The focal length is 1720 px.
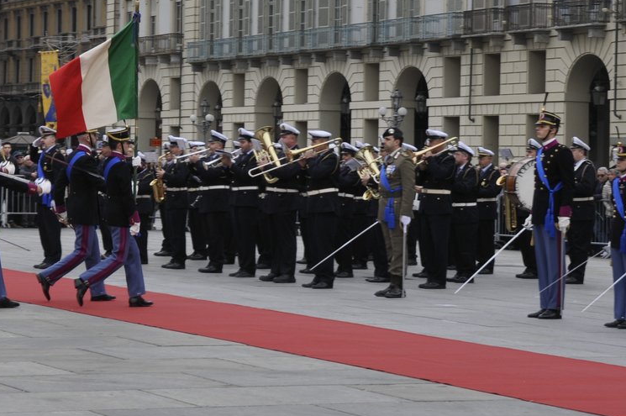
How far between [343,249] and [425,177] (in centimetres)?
142

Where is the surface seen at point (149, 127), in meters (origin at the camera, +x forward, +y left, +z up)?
(77.47, 7.40, 3.64)

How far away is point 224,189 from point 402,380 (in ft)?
35.7

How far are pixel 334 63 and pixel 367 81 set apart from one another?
195cm

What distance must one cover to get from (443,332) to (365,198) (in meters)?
6.57

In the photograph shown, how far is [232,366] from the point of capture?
1262 centimetres

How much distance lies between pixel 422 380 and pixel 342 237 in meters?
10.3

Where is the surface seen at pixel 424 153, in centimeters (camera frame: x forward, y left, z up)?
(2262, -145, 71)

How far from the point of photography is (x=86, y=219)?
683 inches

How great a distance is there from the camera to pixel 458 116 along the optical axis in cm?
5749

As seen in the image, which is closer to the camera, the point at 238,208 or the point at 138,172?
the point at 238,208

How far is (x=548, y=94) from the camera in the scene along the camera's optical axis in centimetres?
5280

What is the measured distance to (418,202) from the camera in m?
22.2

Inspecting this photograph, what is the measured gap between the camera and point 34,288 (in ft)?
64.8

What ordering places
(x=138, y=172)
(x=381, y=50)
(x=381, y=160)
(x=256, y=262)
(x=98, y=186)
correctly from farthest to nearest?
1. (x=381, y=50)
2. (x=138, y=172)
3. (x=256, y=262)
4. (x=381, y=160)
5. (x=98, y=186)

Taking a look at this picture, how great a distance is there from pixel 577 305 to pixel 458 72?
3820 cm

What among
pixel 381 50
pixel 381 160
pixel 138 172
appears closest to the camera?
pixel 381 160

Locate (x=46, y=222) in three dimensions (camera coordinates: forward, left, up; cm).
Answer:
(2190, 341, -19)

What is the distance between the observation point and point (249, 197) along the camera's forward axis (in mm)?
21945

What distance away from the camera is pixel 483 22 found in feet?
183

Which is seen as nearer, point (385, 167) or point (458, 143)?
point (385, 167)

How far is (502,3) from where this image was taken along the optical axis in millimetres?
55483

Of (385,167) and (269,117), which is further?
(269,117)
